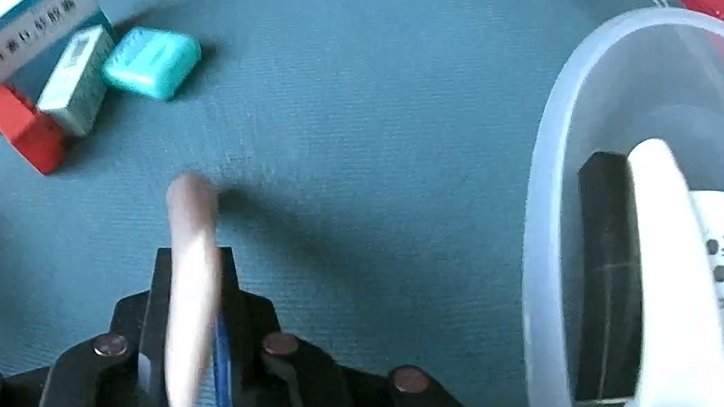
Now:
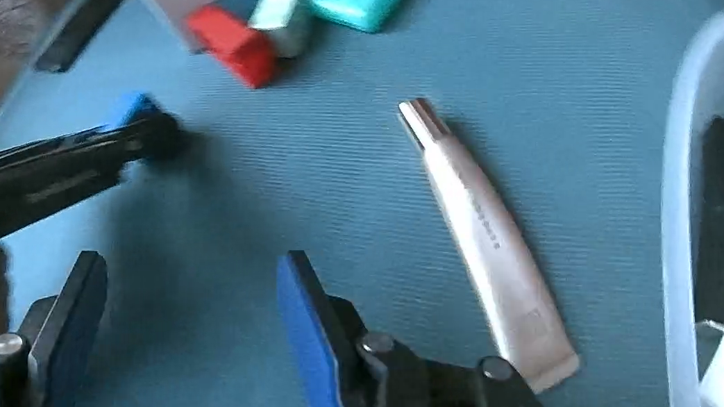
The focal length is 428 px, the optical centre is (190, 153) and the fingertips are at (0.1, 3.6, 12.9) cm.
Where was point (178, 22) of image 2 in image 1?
out of view
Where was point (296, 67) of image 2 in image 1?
[84, 146]
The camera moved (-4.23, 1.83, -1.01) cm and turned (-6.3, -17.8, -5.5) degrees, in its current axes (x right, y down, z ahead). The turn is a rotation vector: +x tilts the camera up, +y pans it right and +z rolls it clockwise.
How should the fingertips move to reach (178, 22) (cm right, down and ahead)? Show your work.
In image 1: out of view, so can't triangulate
Depth ~ 26.3 cm
Right of the camera ~ -0.8 cm
Down from the camera ~ -8.3 cm
Offset = (right, down, depth) - fingertips = (-0.8, -8.3, 26.3) - (0.1, 3.6, 12.9) = (-0.9, -11.9, 13.4) cm
Between the fingers? no
